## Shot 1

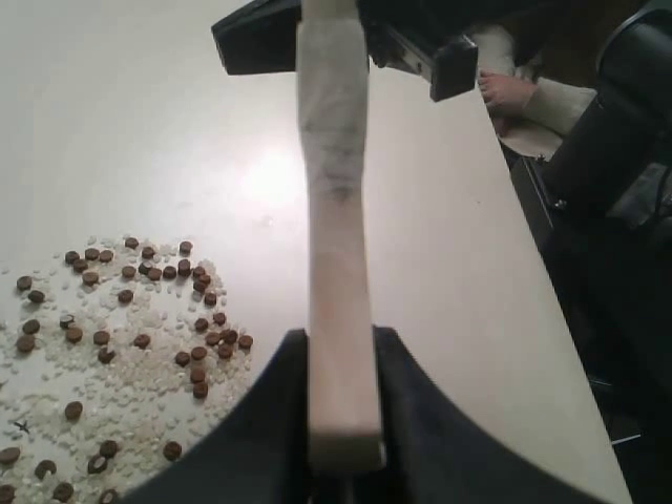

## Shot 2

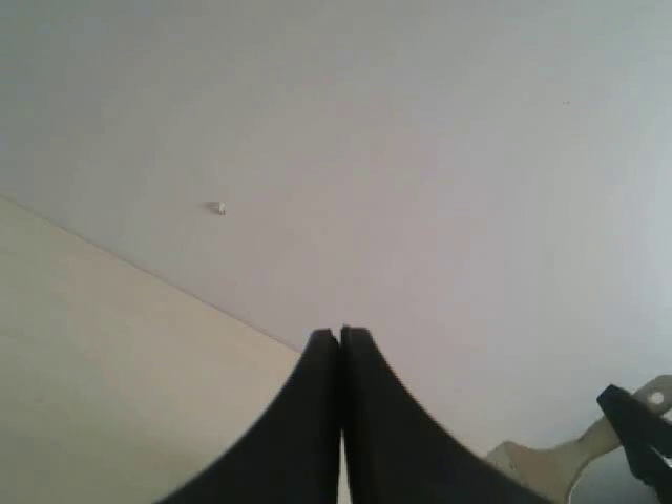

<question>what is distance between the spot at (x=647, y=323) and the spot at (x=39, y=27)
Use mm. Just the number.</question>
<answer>967</answer>
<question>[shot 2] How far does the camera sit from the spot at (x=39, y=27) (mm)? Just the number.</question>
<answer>503</answer>
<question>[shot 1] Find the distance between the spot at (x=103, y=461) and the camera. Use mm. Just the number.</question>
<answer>222</answer>
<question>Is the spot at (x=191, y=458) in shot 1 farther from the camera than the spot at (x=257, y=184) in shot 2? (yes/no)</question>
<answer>no</answer>
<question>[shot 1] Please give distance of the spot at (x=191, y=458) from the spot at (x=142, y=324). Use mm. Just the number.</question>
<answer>225</answer>
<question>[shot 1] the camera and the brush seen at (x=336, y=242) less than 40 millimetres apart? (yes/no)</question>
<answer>no</answer>
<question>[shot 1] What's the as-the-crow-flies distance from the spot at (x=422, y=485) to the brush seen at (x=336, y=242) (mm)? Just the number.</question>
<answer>46</answer>
